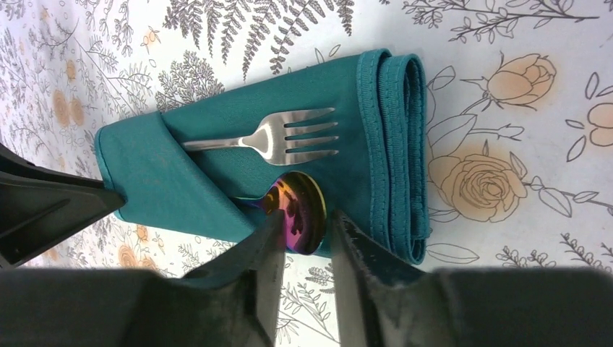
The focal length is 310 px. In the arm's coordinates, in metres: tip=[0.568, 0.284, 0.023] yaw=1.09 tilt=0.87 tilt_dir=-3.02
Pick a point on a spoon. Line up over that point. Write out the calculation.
Spoon: pixel (294, 195)
Where the gripper would land: (307, 215)
Offset right in the picture ≈ 0.001 m
Offset up in the picture ≈ 0.013 m
Picture right, in the arm's axes = (cos(yaw), sin(yaw)) = (cos(1.09), sin(1.09)) = (0.462, 0.887)
Picture up, in the arm's axes = (-sin(yaw), cos(yaw)) = (-0.887, 0.462)
Move = offset right × picture right + offset up × picture up = 0.001 × (0.462, 0.887) + 0.013 × (-0.887, 0.462) = (-0.011, 0.007) m
New position = tip + move = (0.568, 0.284) + (-0.011, 0.007) = (0.557, 0.291) m
Distance to move = √((-0.011)² + 0.007²) = 0.013 m
Already lined up (within 0.02 m)? 0.013 < 0.02, so yes
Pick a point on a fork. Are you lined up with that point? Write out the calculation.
Fork: pixel (271, 142)
Where the gripper would land: (307, 215)
Offset right in the picture ≈ -0.023 m
Offset up in the picture ≈ 0.033 m
Picture right, in the arm's axes = (cos(yaw), sin(yaw)) = (cos(1.09), sin(1.09)) = (0.462, 0.887)
Picture up, in the arm's axes = (-sin(yaw), cos(yaw)) = (-0.887, 0.462)
Move = offset right × picture right + offset up × picture up = -0.023 × (0.462, 0.887) + 0.033 × (-0.887, 0.462) = (-0.040, -0.005) m
New position = tip + move = (0.568, 0.284) + (-0.040, -0.005) = (0.528, 0.279) m
Distance to move = √((-0.040)² + (-0.005)²) = 0.040 m
Lined up (within 0.02 m)? 0.040 ≥ 0.02, so no
